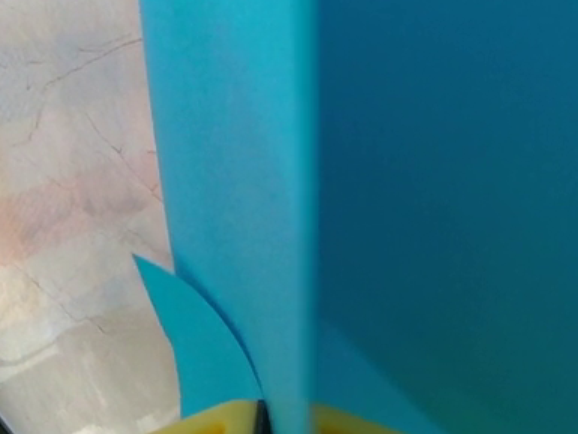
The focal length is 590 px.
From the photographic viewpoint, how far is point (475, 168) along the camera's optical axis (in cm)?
7.0

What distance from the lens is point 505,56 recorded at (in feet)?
0.209

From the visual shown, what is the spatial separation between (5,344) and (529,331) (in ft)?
0.971

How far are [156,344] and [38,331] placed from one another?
4.29 inches

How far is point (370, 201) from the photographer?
0.266ft

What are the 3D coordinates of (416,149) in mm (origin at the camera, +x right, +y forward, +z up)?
(16, 74, 8)

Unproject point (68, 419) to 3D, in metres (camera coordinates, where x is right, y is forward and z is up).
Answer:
(-0.101, 0.265, -0.093)

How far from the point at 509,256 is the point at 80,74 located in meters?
0.117

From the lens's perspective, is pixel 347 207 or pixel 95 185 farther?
pixel 95 185

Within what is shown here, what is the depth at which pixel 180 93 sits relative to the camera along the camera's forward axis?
4.39 inches

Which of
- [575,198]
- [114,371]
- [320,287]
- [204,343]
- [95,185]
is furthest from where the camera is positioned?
[114,371]

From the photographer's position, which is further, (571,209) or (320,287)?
(320,287)

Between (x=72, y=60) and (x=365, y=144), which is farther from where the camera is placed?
(x=72, y=60)

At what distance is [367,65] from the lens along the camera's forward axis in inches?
2.91

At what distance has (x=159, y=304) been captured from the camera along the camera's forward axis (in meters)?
0.156

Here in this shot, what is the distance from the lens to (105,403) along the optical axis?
21.9cm

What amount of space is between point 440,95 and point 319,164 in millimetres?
21

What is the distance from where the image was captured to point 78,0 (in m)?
0.136

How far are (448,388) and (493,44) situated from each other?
47 mm

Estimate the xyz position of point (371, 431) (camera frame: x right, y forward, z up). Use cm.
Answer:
(1.1, 7.8, -2.8)

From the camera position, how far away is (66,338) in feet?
0.745

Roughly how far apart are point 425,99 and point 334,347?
0.141 ft

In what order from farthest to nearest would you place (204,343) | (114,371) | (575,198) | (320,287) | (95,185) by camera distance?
(114,371) > (95,185) > (204,343) > (320,287) > (575,198)
